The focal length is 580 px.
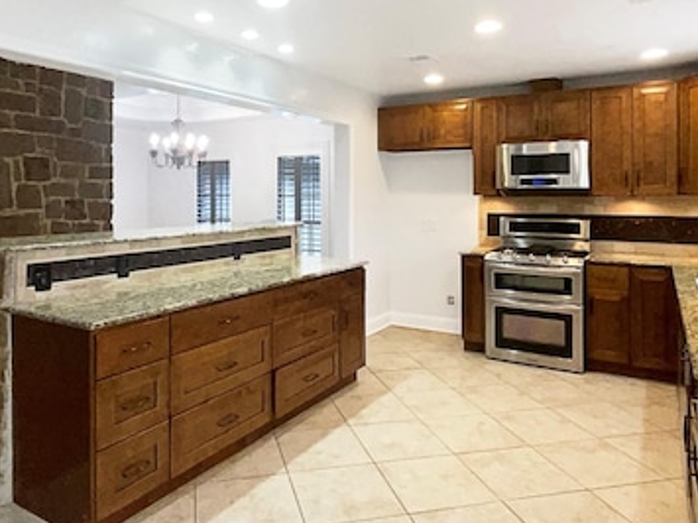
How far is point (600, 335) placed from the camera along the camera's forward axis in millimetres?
4697

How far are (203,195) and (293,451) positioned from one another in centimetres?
608

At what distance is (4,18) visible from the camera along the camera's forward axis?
2.52 meters

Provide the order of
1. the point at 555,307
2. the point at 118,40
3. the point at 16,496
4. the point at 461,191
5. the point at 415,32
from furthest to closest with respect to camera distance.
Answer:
the point at 461,191, the point at 555,307, the point at 415,32, the point at 118,40, the point at 16,496

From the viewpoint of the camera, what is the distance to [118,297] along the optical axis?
2.72m

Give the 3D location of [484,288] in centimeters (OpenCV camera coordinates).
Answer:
(117, 24, 511)

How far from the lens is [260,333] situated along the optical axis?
124 inches

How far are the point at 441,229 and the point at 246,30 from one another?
3077 millimetres

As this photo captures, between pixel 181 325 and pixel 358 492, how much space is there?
116 centimetres

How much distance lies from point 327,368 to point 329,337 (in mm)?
211

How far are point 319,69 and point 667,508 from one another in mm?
3817

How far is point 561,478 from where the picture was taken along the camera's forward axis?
9.46 ft

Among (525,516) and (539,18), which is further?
(539,18)

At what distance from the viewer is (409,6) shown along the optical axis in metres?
3.31

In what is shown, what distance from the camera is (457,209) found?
593 centimetres

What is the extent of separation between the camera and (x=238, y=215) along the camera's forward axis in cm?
808

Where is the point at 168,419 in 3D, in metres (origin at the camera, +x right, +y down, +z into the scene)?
(-0.83, 0.72, 2.54)

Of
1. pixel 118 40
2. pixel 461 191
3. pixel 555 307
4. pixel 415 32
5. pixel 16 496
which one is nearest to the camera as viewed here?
pixel 16 496

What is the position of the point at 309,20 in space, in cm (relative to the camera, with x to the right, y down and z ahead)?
(-25, -143, 349)

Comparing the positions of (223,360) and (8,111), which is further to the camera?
(8,111)

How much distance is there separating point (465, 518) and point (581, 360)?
8.53ft

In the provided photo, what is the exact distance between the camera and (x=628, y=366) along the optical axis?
4.62 metres

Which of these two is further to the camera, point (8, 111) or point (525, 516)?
point (8, 111)
